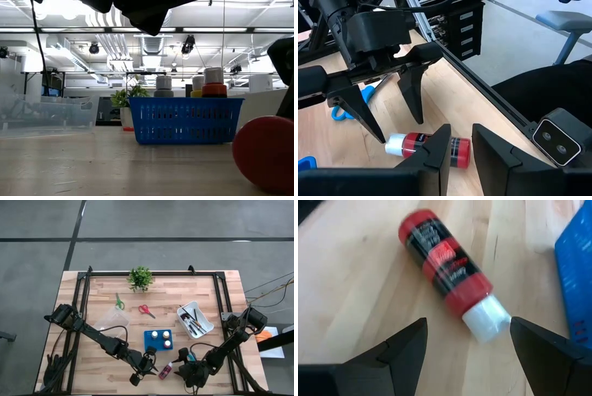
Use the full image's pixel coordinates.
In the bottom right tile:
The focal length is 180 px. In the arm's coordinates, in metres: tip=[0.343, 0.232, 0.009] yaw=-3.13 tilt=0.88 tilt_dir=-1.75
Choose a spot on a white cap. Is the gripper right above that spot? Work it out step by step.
White cap: at (484, 322)
Going straight down, the gripper lands at: (473, 326)
Offset right in the image ≈ 0.005 m
Offset up in the image ≈ 0.002 m
Image right, in the arm's axes = (cos(yaw), sin(yaw)) = (cos(-3.13), sin(-3.13)) = (-1.000, -0.012)
Image up, in the arm's axes = (-sin(yaw), cos(yaw)) = (0.012, -1.000)
Move = offset right · image right + offset up · image up = 0.005 · (-1.000, -0.012) + 0.002 · (0.012, -1.000) = (-0.005, -0.002) m
New position = tip + move = (0.343, 0.232) + (-0.005, -0.002) = (0.338, 0.230) m
Length of the move = √((-0.005)² + (-0.002)²) = 0.005 m
Lined up (within 0.02 m)? 0.005 < 0.02, so yes
